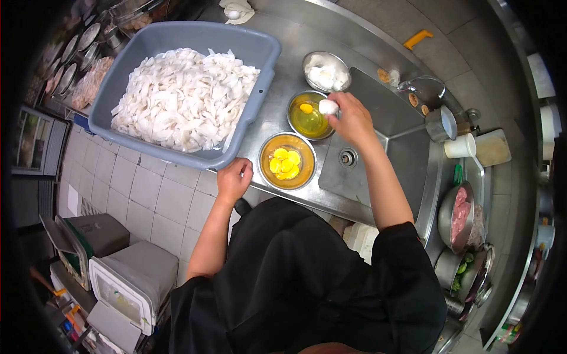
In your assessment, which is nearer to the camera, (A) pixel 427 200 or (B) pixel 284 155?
(B) pixel 284 155

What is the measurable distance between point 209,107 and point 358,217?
1.815ft

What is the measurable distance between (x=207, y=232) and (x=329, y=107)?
41.5cm

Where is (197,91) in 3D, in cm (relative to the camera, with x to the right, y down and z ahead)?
(-23.5, -22.2, 37.6)

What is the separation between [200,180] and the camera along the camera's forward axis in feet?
4.266

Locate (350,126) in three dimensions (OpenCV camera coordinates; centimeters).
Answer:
(11.7, -10.3, 33.1)

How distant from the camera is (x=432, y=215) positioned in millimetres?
675

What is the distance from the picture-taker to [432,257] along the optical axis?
679mm

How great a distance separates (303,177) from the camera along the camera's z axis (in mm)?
513

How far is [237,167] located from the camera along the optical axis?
1.371 feet

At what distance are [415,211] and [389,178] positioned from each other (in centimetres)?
53.2

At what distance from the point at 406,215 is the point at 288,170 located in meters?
0.332

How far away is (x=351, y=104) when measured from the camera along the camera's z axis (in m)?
0.334

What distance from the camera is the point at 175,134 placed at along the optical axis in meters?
0.389

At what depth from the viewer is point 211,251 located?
366mm

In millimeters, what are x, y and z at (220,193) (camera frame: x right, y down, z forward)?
(-177, 37, 435)

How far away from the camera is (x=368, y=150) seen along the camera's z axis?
324mm

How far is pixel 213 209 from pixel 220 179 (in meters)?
0.080

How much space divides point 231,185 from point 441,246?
3.493ft
